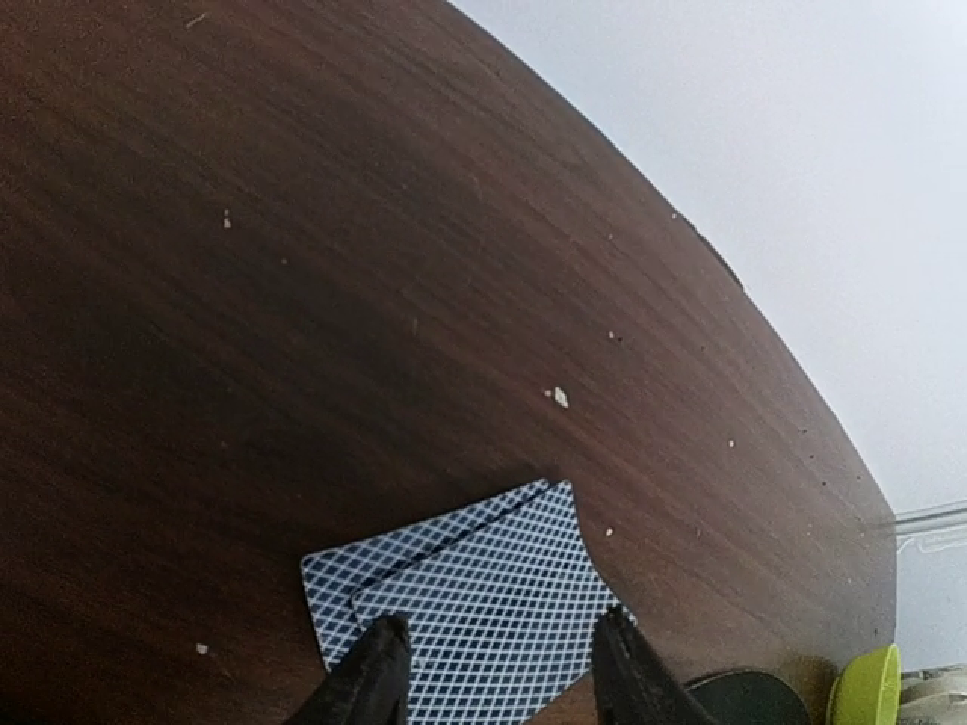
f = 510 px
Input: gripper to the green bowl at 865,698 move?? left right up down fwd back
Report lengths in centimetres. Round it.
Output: right 28 cm, down 25 cm and forward 8 cm
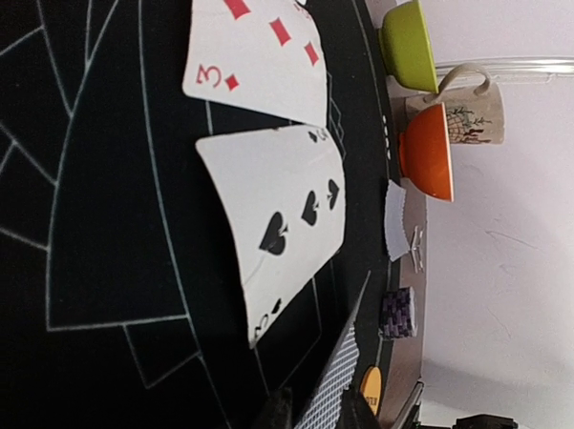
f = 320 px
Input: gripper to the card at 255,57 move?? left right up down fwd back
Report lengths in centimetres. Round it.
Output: left 2 cm, up 10 cm and forward 4 cm
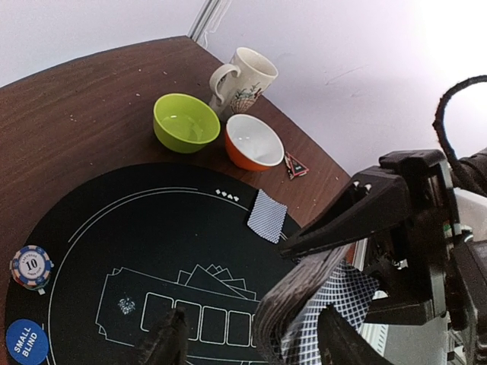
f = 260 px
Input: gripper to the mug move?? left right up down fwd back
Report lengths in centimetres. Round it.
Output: left 3 cm, up 8 cm and forward 41 cm
